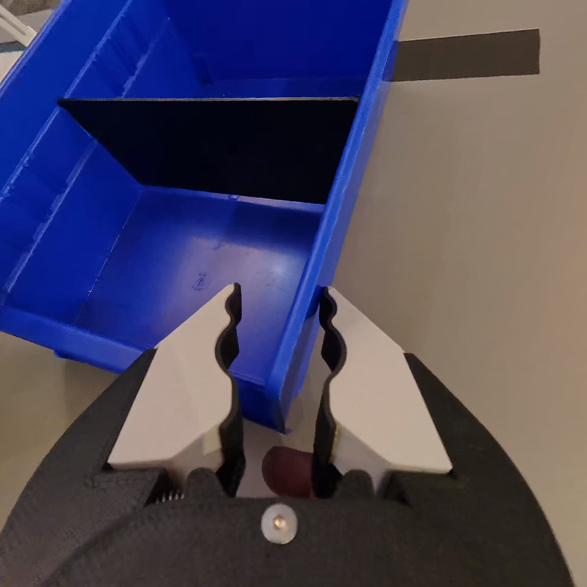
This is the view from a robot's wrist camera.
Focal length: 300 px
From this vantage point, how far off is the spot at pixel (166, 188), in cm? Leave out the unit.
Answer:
25.9
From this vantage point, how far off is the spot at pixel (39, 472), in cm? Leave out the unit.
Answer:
5.4
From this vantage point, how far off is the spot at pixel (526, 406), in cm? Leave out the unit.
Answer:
15.2
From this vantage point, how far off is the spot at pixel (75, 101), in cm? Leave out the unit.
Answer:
19.3
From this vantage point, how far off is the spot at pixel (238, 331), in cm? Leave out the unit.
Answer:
19.4
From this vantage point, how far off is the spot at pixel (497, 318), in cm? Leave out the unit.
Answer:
17.2
